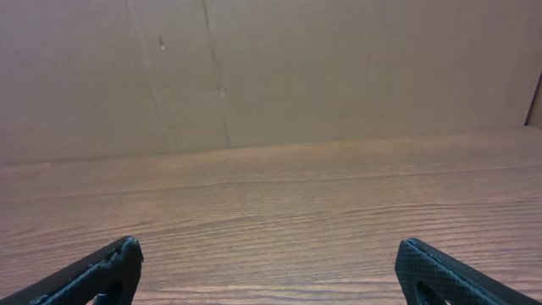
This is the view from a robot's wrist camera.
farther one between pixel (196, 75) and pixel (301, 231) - Pixel (196, 75)
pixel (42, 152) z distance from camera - 66.1 cm
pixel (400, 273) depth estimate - 9.4 cm
